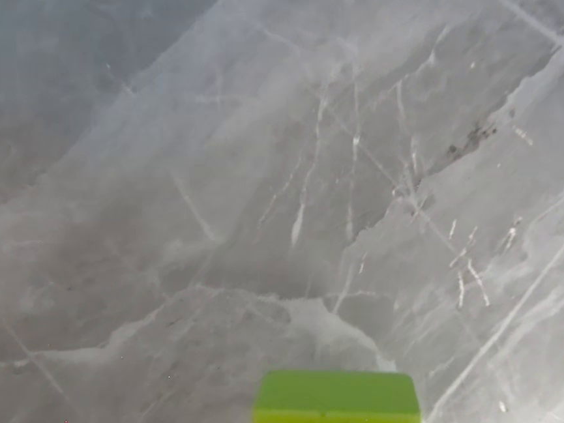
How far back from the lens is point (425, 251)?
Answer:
around 118 mm
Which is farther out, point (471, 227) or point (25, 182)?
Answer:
point (25, 182)
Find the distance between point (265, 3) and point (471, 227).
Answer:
around 84 mm
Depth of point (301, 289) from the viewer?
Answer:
around 125 mm
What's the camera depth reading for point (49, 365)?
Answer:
around 141 mm
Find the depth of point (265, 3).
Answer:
around 136 mm
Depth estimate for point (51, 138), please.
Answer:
around 148 mm
